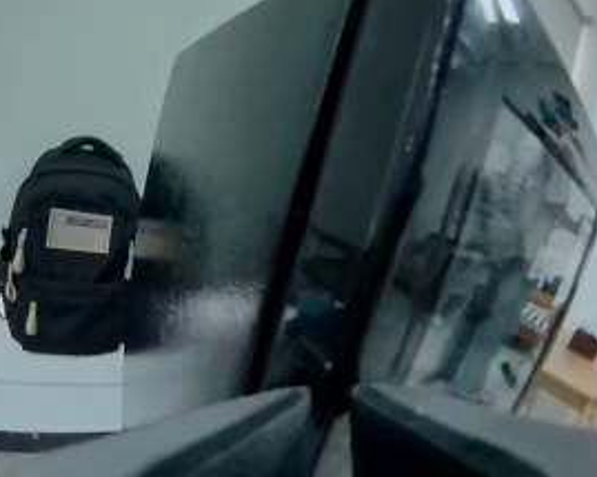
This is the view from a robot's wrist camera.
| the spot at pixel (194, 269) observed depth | 21.5 cm |
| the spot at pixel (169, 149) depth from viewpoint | 31.2 cm |
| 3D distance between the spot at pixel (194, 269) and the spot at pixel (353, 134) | 14.6 cm |
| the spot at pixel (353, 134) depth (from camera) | 11.3 cm |
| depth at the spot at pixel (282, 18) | 15.3 cm |
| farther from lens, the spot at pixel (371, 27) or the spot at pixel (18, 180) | The spot at pixel (18, 180) |
